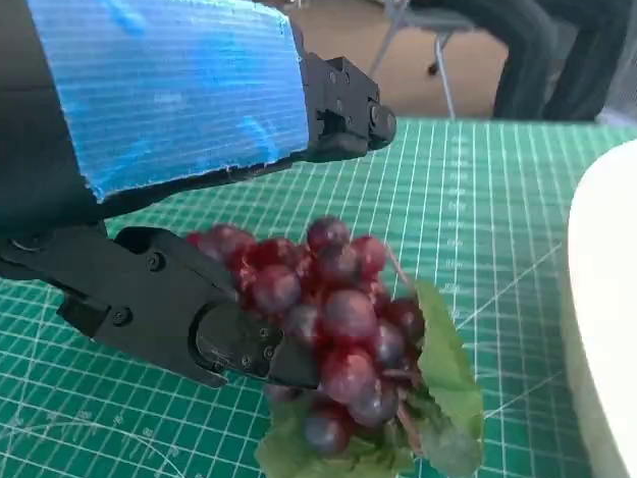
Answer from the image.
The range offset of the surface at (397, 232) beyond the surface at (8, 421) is 6.2 centimeters.
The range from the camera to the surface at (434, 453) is 13.2 centimeters.
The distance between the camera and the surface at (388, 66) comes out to 212.8 centimeters.
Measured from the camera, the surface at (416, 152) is 29.2 centimeters away.
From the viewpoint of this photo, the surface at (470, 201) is 25.0 centimeters away.
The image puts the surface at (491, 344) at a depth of 18.2 centimeters.
